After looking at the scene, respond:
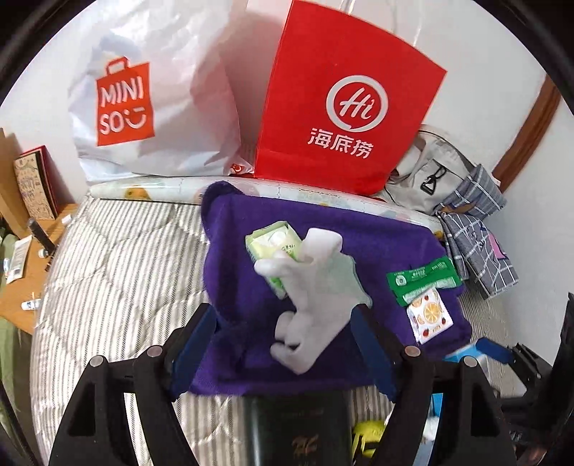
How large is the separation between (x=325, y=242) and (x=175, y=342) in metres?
0.153

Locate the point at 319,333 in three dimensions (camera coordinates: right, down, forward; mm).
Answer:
(31, 71, 177)

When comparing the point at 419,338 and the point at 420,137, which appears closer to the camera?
the point at 419,338

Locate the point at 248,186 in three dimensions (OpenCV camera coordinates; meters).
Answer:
(-0.043, -0.077, 0.260)

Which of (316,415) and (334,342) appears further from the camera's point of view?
(334,342)

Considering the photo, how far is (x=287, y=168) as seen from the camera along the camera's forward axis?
1.031 ft

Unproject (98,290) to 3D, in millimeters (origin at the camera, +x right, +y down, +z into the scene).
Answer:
(-205, 46, 176)

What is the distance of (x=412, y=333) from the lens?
0.236 metres

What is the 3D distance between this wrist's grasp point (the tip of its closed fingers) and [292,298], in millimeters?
54

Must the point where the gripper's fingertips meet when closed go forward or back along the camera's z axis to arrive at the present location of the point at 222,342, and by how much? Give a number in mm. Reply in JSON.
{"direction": "forward", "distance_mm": 30}

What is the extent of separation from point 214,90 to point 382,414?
40.4 cm

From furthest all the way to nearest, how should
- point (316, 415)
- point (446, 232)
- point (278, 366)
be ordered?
point (446, 232) → point (278, 366) → point (316, 415)

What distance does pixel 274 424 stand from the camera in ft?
0.364

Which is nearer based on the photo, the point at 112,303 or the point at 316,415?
the point at 316,415

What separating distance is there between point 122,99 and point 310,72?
212 mm

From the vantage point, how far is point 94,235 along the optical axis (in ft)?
0.678

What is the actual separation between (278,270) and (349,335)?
0.112 metres

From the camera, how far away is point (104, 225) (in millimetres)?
218

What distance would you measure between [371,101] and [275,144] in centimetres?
14.6

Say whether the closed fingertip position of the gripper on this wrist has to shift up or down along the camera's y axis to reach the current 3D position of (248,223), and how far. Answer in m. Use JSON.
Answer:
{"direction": "up", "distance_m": 0.065}

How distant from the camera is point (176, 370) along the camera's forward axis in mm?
64

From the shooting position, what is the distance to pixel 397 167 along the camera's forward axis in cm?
33.7

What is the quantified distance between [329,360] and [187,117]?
287 millimetres

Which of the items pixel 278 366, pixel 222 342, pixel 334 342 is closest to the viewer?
pixel 222 342

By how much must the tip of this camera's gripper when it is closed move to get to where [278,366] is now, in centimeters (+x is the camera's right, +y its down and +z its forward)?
(-0.4, 7.4, 5.3)

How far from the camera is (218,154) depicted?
26.3 centimetres

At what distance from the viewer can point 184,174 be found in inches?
9.73
